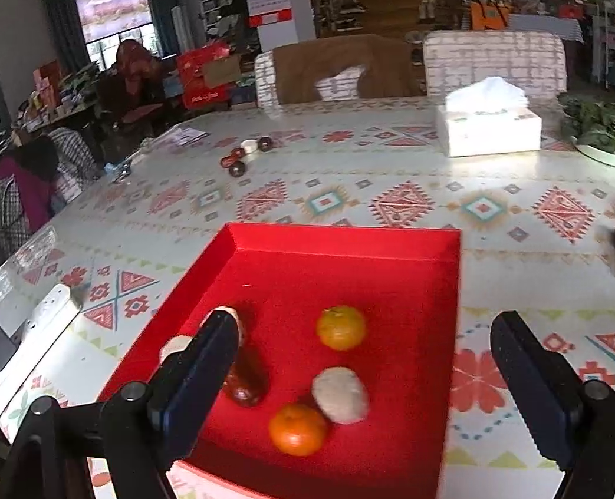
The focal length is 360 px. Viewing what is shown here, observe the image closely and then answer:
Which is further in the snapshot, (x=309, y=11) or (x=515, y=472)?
(x=309, y=11)

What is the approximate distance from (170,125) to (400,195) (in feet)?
11.226

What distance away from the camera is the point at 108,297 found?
380 mm

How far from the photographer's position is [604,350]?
0.623 feet

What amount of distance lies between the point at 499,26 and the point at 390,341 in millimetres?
2741

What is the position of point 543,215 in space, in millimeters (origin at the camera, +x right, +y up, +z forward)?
(247, 32, 322)

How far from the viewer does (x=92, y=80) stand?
2.933m

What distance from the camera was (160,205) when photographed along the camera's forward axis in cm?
53.7

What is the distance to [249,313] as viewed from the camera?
0.313 metres

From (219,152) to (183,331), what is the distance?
445mm

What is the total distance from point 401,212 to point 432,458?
0.870ft

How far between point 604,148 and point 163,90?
382.6 centimetres

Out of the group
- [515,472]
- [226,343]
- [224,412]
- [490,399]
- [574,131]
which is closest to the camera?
[226,343]

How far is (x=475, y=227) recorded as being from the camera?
0.337 metres

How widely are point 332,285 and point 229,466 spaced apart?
175 millimetres

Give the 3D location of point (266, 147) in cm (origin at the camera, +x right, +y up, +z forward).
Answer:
(-7.4, 17.4, 60.9)

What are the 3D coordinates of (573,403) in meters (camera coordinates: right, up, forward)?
(0.055, -0.036, 0.058)

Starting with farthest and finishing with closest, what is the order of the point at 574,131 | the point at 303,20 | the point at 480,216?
1. the point at 303,20
2. the point at 574,131
3. the point at 480,216

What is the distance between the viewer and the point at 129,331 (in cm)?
32.8

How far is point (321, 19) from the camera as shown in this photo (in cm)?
302.9

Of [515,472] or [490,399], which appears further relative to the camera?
[490,399]

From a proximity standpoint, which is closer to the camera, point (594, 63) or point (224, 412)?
point (224, 412)

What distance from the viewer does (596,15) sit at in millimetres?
2235
